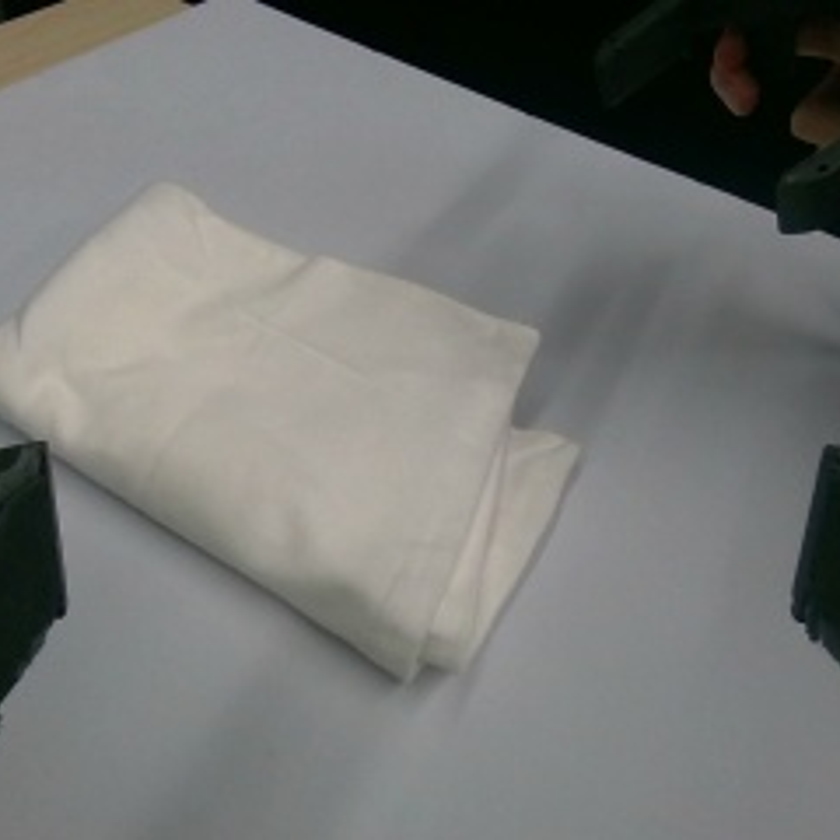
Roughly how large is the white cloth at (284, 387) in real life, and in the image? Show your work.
Actual size ≈ 21.1 cm
Edge pixels: (75, 252), (533, 549)
Apparent size = √((533 − 75)² + (549 − 252)²) = 546 px
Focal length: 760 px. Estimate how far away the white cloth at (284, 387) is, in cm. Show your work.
Depth = focal length × actual size / apparent size = 760 × 21.1 / 546 = 29.4 cm
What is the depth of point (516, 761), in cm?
23.6
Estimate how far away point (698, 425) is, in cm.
35.1
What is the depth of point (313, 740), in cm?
23.0
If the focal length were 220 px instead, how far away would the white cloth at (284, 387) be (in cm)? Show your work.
Depth = focal length × actual size / apparent size = 220 × 21.1 / 546 = 8.5 cm
